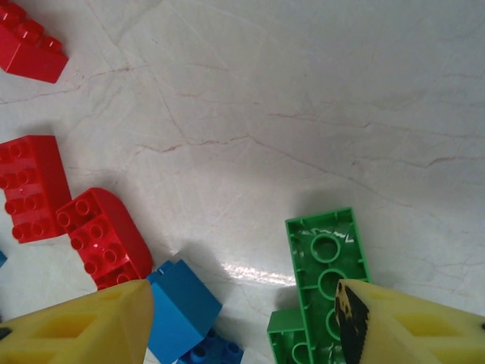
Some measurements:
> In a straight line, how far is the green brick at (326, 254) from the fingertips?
approximately 6.0 cm
